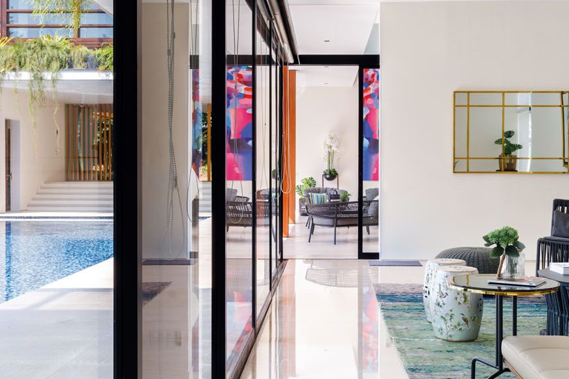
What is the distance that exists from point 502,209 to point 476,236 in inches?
18.2

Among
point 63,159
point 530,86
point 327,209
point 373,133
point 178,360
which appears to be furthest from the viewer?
point 373,133

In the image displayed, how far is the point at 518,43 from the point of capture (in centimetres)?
854

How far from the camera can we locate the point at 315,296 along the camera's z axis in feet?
21.6

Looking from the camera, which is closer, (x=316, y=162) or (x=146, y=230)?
(x=146, y=230)

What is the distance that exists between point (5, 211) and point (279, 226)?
24.6 feet

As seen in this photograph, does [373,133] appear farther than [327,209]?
Yes

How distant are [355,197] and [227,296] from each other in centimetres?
1163

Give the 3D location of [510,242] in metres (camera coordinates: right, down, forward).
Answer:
(1.26, 0.29, 3.89)

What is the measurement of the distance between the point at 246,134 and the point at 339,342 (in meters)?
1.55

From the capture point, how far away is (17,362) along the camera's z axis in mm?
1826

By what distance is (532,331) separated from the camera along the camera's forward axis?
504 centimetres

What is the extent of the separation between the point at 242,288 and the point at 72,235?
2902mm

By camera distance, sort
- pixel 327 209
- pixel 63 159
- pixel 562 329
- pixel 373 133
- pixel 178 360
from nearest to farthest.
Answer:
pixel 63 159 < pixel 178 360 < pixel 562 329 < pixel 327 209 < pixel 373 133

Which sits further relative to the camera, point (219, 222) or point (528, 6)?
point (528, 6)

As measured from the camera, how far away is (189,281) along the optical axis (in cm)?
277

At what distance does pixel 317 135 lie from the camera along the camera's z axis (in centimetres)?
1552

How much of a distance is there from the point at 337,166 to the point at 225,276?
477 inches

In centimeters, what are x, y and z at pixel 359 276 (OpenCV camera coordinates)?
(83, 96, 780)

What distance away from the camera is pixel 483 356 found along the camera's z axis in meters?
4.29

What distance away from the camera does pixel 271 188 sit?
726cm

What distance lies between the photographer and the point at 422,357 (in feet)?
14.2

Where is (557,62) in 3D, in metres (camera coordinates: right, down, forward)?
(3.34, -1.56, 8.50)
